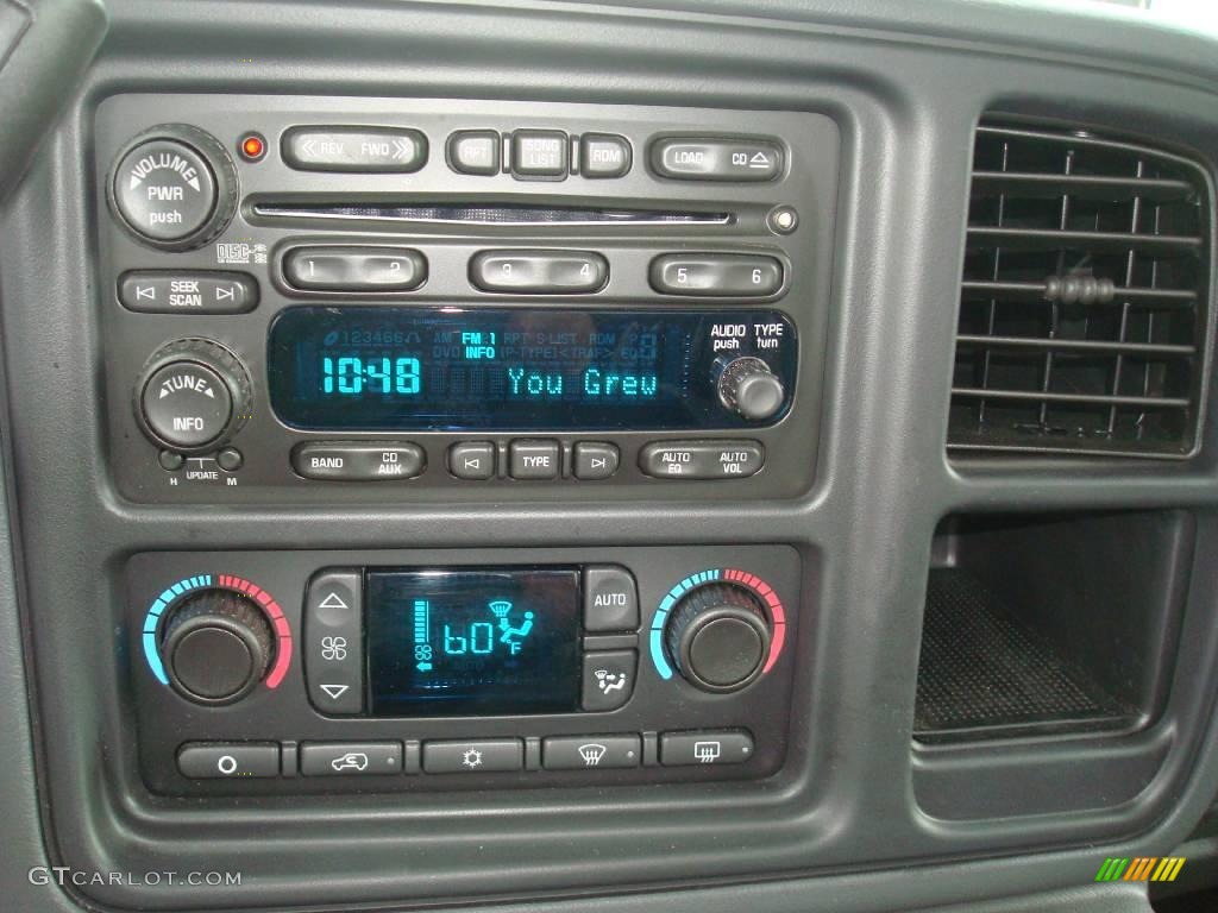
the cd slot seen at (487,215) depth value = 0.35 m
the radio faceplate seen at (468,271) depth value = 0.35 m
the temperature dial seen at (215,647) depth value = 0.36 m
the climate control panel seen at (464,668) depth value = 0.38 m
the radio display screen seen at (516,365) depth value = 0.36 m
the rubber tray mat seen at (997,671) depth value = 0.44 m
